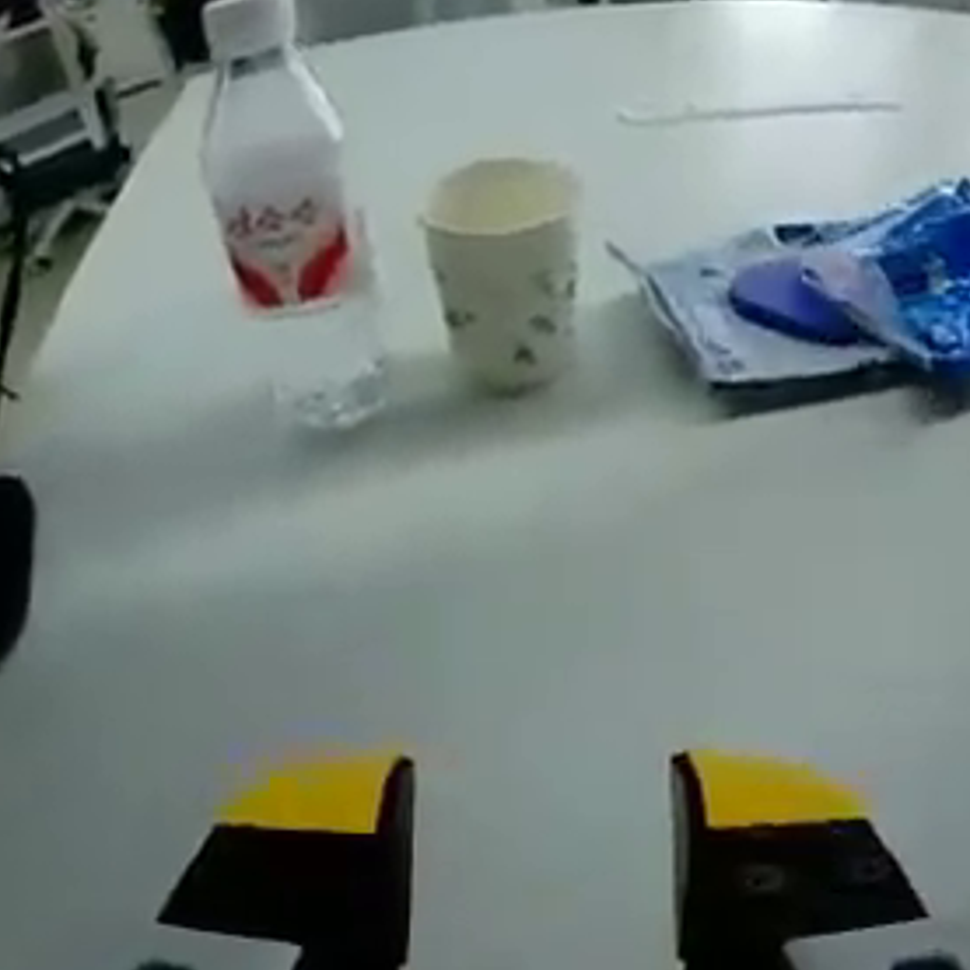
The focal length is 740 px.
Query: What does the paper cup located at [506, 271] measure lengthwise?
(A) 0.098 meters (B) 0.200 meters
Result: A
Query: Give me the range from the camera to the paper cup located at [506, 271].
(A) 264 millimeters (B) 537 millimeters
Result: A
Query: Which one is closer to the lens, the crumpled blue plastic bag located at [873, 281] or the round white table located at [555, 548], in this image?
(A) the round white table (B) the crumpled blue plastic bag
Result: A
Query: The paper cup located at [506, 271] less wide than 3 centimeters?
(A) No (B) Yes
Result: A
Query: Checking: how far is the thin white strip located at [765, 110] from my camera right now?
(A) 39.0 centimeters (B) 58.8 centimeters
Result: B
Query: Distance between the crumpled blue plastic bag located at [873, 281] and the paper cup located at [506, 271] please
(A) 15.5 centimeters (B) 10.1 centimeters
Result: A
